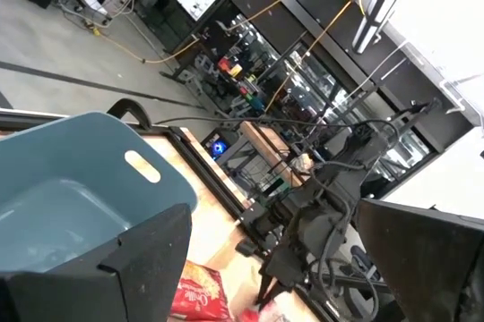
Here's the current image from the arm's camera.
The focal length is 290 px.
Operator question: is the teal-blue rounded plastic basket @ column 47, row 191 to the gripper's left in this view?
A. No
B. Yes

B

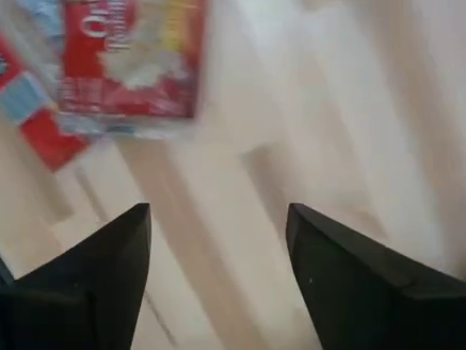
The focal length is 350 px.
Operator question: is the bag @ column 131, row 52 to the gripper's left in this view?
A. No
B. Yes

B

